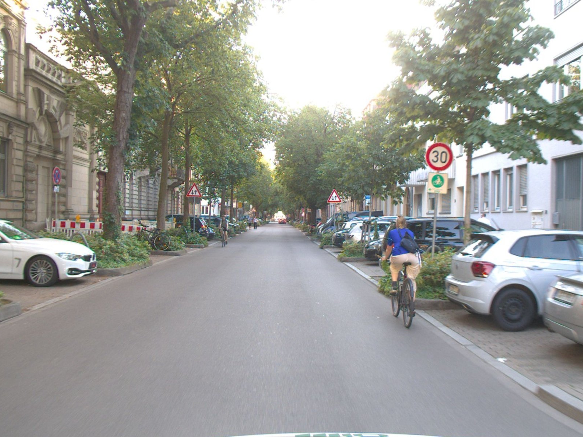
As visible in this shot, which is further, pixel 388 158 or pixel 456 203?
pixel 456 203

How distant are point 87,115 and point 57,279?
685 inches

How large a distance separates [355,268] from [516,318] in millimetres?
11025

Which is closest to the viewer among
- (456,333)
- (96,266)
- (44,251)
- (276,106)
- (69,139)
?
(456,333)

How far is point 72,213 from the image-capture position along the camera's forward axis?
2900 cm

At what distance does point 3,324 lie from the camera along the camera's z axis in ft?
28.7

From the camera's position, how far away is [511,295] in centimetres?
847

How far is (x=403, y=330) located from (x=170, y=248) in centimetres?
1739

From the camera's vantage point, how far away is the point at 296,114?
43.3 m

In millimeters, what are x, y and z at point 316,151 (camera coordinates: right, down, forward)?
(1929, -4988, 45665)

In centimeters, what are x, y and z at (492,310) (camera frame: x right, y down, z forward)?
(294, 129, 853)

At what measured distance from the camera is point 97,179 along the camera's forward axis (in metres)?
33.3

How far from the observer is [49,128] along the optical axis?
27.5 m

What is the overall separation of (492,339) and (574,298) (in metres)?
1.58

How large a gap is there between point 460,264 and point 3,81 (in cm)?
2100

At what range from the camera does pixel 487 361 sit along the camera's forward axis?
6.87 m

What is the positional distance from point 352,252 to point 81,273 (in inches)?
478

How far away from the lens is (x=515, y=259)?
28.2 ft

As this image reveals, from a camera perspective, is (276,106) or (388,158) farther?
(276,106)

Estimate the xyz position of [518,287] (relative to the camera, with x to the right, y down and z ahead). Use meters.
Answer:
(3.41, 0.99, 8.76)

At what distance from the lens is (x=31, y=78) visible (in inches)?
972

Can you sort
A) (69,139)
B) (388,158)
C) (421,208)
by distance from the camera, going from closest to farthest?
(388,158)
(69,139)
(421,208)

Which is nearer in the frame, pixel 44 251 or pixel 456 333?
pixel 456 333
